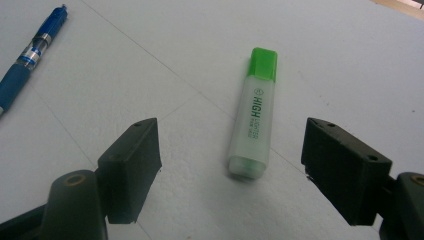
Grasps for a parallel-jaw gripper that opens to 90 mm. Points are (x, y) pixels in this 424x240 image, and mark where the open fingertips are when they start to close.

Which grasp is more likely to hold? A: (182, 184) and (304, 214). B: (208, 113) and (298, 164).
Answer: B

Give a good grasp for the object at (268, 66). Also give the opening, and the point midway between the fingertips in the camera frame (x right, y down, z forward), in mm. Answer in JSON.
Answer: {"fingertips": [[225, 99], [284, 113]], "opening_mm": 47, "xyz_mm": [34, -10, 171]}

